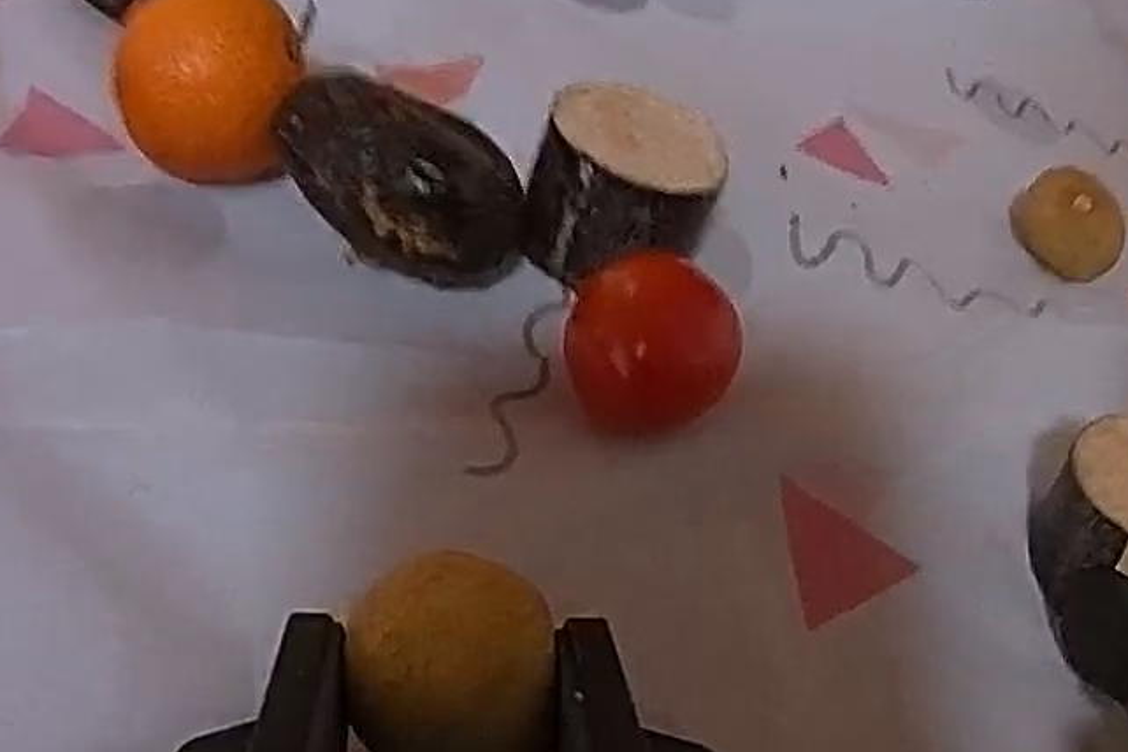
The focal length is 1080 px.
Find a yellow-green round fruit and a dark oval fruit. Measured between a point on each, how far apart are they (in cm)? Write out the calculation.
Yellow-green round fruit: at (445, 640), depth ~ 11.1 cm
Dark oval fruit: at (396, 173), depth ~ 16.9 cm
Offset across the image ~ 6.0 cm
Depth offset = 16.9 - 11.1 = 5.8 cm
Total distance = sqrt(offset across the image**2 + depth offset**2) = sqrt(6.0**2 + 5.8**2) = 8.3 cm
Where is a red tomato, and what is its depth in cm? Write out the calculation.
Location: (649, 331)
Edges: (614, 261), (687, 421)
Size in the image = sqrt((687 - 614)**2 + (421 - 261)**2) = 176 px
Actual size ~ 2.8 cm
Distance = focal length * actual size / size in the image = 1080 * 2.8 / 176 = 17.2 cm
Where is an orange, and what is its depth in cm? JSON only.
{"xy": [209, 53], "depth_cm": 18.2}
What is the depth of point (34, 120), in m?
0.207
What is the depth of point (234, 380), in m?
0.168
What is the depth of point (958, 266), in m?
0.224
